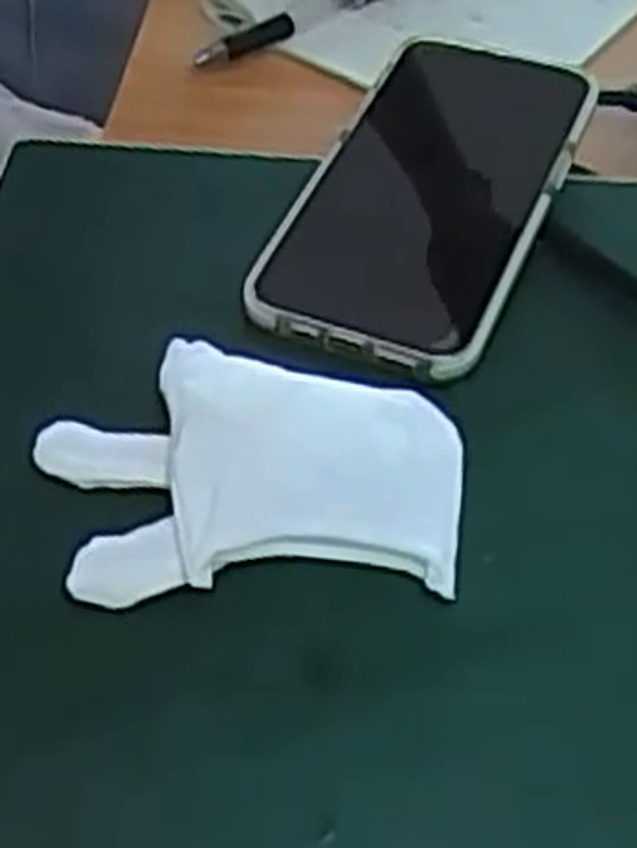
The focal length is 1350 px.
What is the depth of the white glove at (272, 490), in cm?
39.3
